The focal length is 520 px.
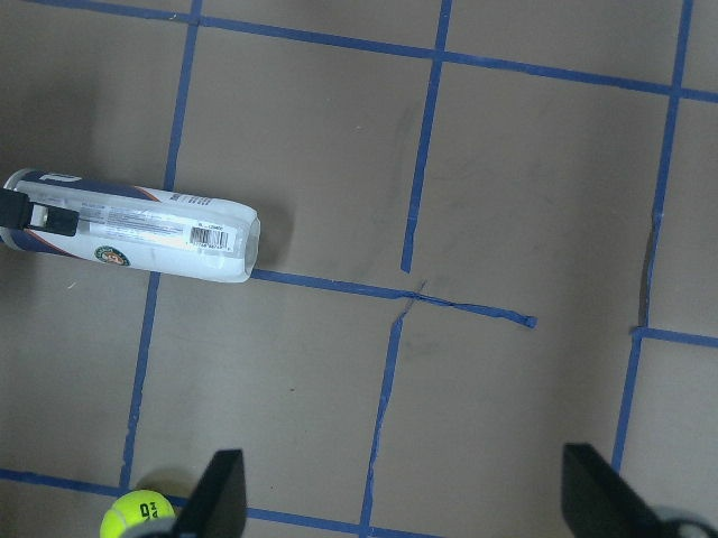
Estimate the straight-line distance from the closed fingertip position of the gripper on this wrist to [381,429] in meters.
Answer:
0.38

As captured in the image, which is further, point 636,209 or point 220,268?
point 636,209

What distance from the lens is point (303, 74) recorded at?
1.683 ft

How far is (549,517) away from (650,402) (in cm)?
15.3

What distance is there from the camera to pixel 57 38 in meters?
0.51

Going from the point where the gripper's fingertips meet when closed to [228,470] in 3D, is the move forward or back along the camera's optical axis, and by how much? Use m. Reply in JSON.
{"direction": "back", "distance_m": 0.029}

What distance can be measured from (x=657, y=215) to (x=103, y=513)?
0.63 meters

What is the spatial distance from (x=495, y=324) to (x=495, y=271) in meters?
0.05

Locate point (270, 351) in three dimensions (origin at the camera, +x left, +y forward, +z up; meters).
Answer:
(0.089, 0.520, -0.081)

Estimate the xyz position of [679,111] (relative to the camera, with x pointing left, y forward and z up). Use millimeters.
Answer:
(-315, 513, 158)

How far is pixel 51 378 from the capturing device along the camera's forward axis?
1.710 feet

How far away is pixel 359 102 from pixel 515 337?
0.28m

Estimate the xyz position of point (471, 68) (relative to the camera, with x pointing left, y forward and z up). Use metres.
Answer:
(-0.110, 0.512, 0.199)

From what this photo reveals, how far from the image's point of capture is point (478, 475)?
1.714 ft

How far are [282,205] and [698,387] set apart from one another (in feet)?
1.49

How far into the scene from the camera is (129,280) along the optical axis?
0.52 meters

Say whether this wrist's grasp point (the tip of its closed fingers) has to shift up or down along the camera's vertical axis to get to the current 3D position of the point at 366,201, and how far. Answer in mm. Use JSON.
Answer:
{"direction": "up", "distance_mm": 127}

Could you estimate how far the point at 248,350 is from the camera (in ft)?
1.71

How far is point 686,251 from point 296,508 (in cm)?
46.6

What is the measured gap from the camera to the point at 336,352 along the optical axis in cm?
52.0

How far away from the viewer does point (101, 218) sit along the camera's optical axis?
0.44 meters

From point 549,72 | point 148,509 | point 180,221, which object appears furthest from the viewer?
point 549,72

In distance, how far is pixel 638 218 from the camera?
1.692 feet

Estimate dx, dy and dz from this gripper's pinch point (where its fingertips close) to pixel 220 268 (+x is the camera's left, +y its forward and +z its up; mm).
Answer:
(134, 293, 60)

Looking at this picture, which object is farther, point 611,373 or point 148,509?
point 611,373

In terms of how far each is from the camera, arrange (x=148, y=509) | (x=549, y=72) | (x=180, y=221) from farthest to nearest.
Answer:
(x=549, y=72) > (x=148, y=509) > (x=180, y=221)
